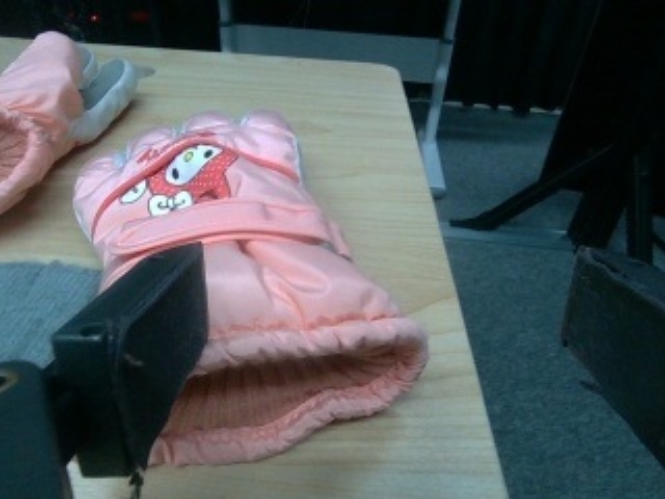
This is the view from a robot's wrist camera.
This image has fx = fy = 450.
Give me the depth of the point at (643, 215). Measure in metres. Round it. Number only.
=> 1.04
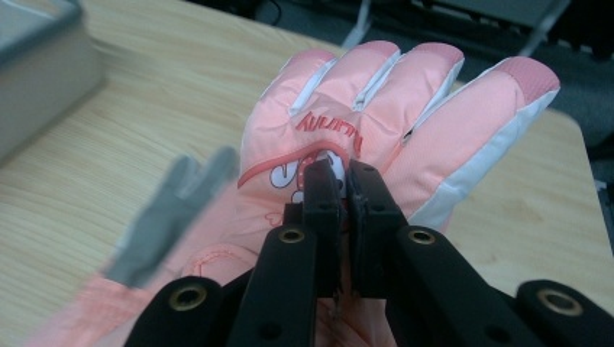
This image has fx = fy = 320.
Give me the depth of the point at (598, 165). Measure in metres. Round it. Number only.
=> 1.17
